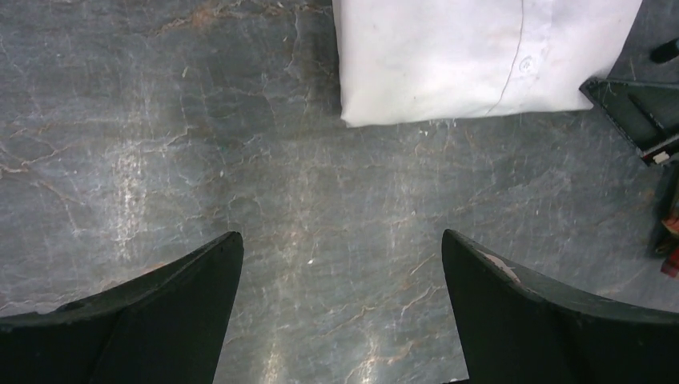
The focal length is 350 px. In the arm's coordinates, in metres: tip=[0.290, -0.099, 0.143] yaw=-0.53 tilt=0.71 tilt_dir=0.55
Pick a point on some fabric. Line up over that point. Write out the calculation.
Fabric: at (444, 59)
Going straight down, the gripper lands at: (277, 175)
Gap right in the picture ≈ 0.110 m
Gap up in the picture ≈ 0.083 m
Picture right, in the arm's axes = (cos(yaw), sin(yaw)) = (cos(-0.53), sin(-0.53)) = (0.863, -0.506)
Picture up, in the arm's axes = (-sin(yaw), cos(yaw)) = (0.506, 0.863)
Move = gap right × picture right + gap up × picture up = 0.110 × (0.863, -0.506) + 0.083 × (0.506, 0.863) = (0.137, 0.016) m
Target = tip + move = (0.290, -0.099) + (0.137, 0.016) = (0.427, -0.083) m
Length of the move = √(0.137² + 0.016²) = 0.138 m
Lined up already (within 0.02 m)? 0.138 ≥ 0.02, so no
